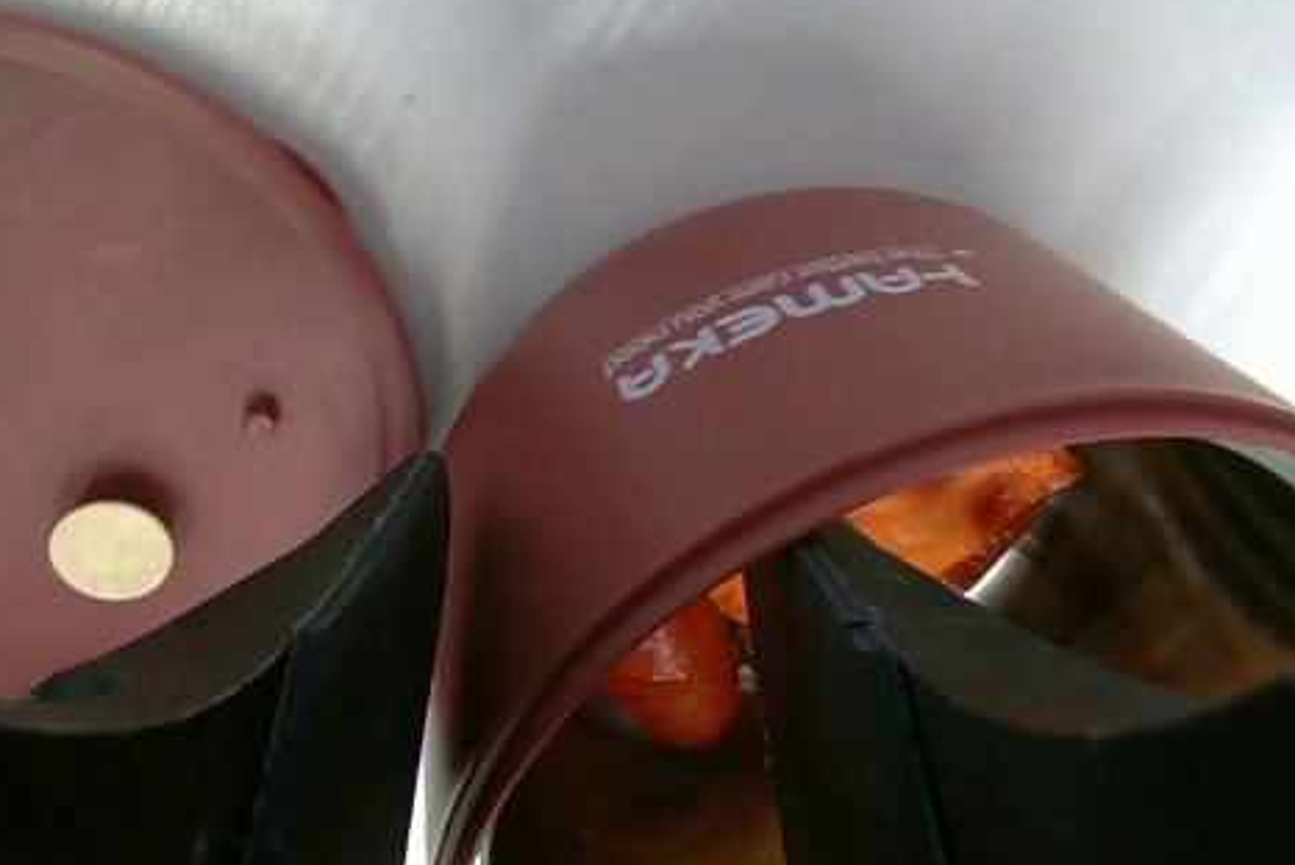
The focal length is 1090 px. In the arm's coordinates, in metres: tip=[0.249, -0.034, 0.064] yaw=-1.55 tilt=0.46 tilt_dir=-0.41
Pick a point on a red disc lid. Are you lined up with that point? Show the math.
Red disc lid: at (62, 346)
Spot straight below the gripper: (543, 330)
Gap right in the picture ~ -0.081 m
Gap up in the picture ~ 0.004 m
Picture right, in the arm's axes = (cos(yaw), sin(yaw)) = (cos(-1.55), sin(-1.55)) = (0.021, -1.000)
Picture up, in the arm's axes = (-sin(yaw), cos(yaw)) = (1.000, 0.021)
Move = gap right * picture right + gap up * picture up = -0.081 * (0.021, -1.000) + 0.004 * (1.000, 0.021) = (0.002, 0.081) m
Goal = tip + move = (0.249, -0.034) + (0.002, 0.081) = (0.251, 0.047) m
Length of the move = sqrt(0.002**2 + 0.081**2) = 0.081 m
Lined up (within 0.02 m)? 0.081 >= 0.02, so no
